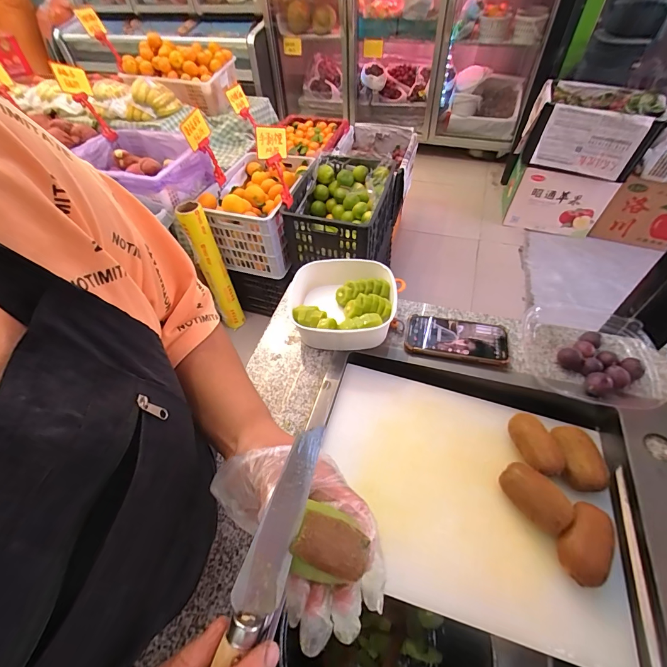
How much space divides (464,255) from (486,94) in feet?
2.517

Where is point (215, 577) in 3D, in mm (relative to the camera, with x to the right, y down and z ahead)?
(-129, 266, 383)

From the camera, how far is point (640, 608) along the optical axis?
35.3 cm

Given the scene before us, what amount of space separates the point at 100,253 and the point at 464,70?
204.4cm

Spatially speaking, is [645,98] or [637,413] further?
[645,98]

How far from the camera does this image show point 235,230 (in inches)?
55.39

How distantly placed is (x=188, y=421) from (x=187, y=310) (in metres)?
0.135

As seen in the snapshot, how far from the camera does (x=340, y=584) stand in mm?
243

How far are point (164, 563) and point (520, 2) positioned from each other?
5.887 ft

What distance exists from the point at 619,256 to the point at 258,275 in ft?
5.221

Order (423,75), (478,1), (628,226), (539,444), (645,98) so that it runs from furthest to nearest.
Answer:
(423,75) → (628,226) → (478,1) → (645,98) → (539,444)

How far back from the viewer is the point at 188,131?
124.9cm

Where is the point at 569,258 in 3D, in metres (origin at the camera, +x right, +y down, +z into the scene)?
(1.100, -0.348, 1.639)

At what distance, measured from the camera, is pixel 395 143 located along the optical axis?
1.793 m

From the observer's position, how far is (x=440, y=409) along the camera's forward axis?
52.1 centimetres

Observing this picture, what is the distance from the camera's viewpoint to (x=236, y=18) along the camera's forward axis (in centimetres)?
193.9

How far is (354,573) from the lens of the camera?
0.232m

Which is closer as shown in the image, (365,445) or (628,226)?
(365,445)

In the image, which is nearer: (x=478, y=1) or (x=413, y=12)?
(x=478, y=1)

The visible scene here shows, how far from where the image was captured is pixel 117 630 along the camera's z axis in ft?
0.687

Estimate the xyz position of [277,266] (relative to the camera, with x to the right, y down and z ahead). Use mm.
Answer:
(-243, -289, 1514)

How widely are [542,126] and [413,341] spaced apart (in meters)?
1.375

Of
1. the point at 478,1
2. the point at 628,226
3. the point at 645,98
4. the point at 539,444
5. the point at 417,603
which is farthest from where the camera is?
the point at 628,226
